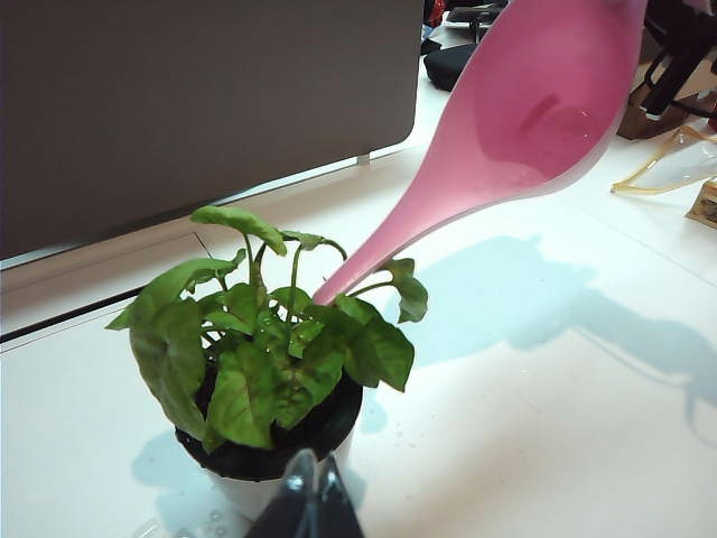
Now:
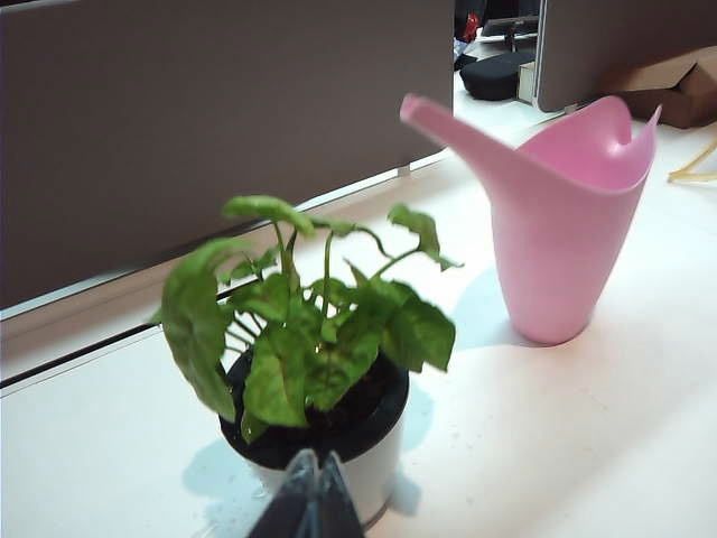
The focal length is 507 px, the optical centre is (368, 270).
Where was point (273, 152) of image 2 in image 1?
[233, 134]
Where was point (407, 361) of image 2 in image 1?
[366, 379]
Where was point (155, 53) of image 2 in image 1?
[113, 23]
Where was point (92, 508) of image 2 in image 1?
[37, 496]
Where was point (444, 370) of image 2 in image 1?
[401, 390]
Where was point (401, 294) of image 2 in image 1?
[365, 313]
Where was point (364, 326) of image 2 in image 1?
[329, 344]
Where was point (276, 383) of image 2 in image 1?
[241, 401]
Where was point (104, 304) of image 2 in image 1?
[47, 280]
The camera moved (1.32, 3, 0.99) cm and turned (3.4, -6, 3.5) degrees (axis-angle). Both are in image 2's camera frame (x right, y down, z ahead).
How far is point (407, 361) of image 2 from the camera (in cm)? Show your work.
In image 1: (366, 379)
Lens distortion: small
Corrected for the turn = (366, 379) rotated by (-3.4, 6, -3.5) degrees = (427, 410)
Disparity in y = 410 - 361 = 49 px
Pixels from centre = 410 - 270 = 140 px
Depth = (focal length · move down - pixels from centre · move ahead) / disparity = (507 · 3 - 140 · 0.99) / 49 = (1521 - 138.6) / 49 = 1382.4 / 49 = 28.2 cm
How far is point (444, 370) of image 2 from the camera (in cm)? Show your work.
In image 1: (401, 390)
Lens distortion: small
Corrected for the turn = (401, 390) rotated by (-3.4, 6, -3.5) degrees = (464, 420)
Disparity in y = 420 - 370 = 50 px
Pixels from centre = 420 - 270 = 150 px
Depth = (focal length · move down - pixels from centre · move ahead) / disparity = (507 · 3 - 150 · 0.99) / 50 = (1521 - 148.5) / 50 = 1372.5 / 50 = 27.4 cm
